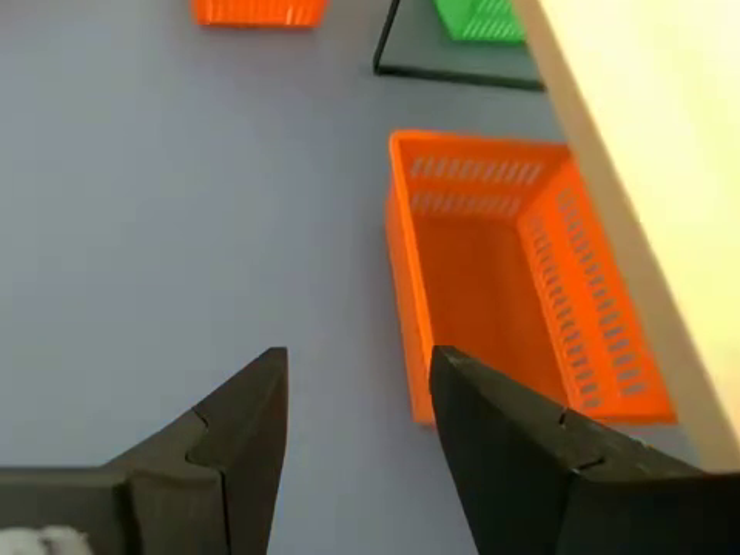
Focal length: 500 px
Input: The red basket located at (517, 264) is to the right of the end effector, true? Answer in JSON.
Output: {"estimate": true}
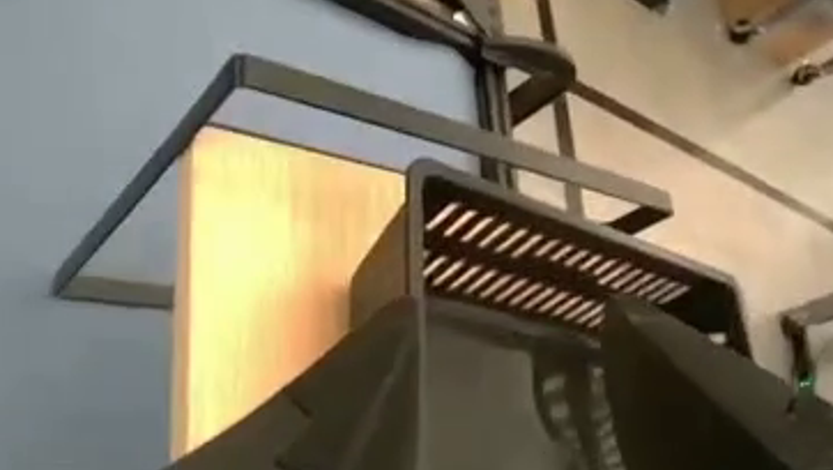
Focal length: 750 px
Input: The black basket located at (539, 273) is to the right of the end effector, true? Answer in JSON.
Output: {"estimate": true}
